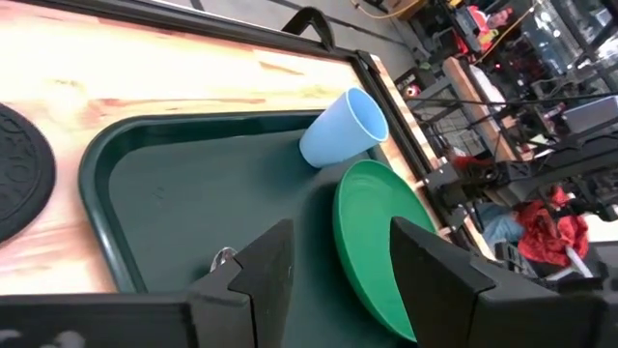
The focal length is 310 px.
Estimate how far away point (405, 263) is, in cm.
9.0
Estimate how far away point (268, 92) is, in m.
0.440
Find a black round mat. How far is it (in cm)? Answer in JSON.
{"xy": [19, 184], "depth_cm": 19.8}
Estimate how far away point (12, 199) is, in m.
0.193
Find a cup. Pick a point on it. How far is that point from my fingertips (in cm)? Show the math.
Where the fingertips would meet: at (340, 232), depth ≈ 11.0 cm
Cup: at (340, 130), depth ≈ 37.1 cm
Forward = object depth − fingertip depth = 37.1 − 11.0 = 26.1 cm
Right of the fingertips ≈ 2.4 cm
Down from the fingertips ≈ -7.5 cm
Total distance = √(forward² + right² + down²) = √(26.1² + 2.4² + (-7.5)²) = 27.3 cm
